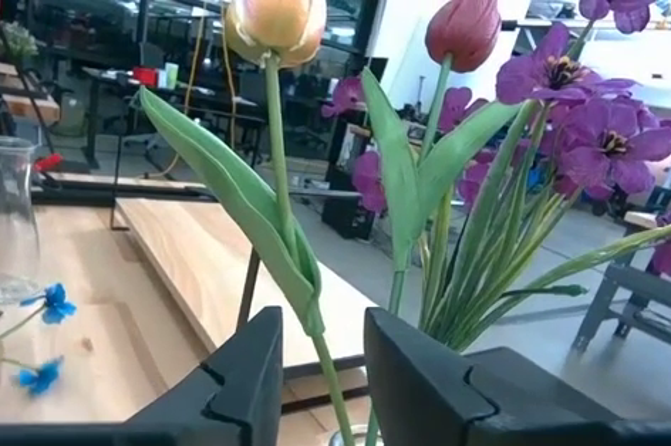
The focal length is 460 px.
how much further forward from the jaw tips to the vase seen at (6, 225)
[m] 0.298 m
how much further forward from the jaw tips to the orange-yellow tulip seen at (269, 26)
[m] 0.080 m
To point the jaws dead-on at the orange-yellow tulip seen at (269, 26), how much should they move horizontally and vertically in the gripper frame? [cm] left 1.8 cm, up 7.3 cm
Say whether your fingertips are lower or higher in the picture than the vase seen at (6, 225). lower
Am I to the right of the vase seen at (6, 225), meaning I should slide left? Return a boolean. true
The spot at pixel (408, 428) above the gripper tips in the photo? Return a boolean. false
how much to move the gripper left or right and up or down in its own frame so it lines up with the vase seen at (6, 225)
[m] left 0.267 m, down 0.067 m
